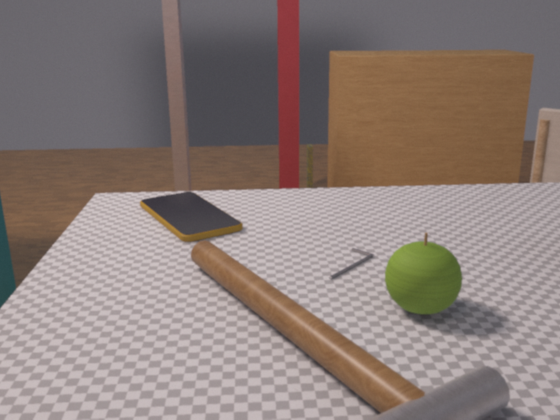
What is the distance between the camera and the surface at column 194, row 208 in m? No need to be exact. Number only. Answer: 0.70
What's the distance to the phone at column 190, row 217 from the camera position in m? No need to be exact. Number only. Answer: 0.67
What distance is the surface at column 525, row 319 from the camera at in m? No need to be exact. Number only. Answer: 0.46
